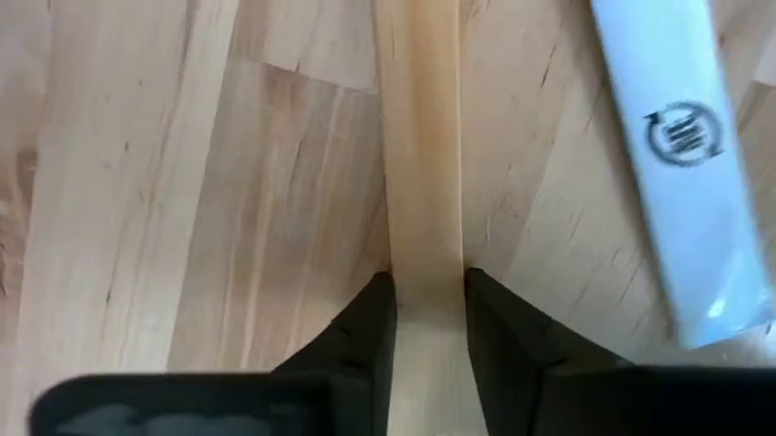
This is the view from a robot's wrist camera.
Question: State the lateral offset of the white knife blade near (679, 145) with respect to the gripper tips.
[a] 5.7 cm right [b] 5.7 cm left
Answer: a

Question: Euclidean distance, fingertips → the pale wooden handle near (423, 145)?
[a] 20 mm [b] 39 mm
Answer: b

